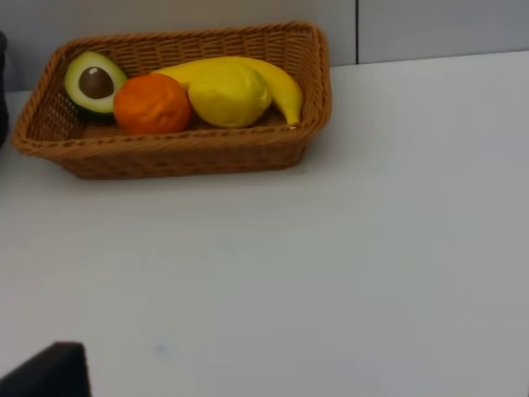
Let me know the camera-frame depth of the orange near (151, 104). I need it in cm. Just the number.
53.8
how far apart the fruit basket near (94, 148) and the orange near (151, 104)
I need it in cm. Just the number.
7.5
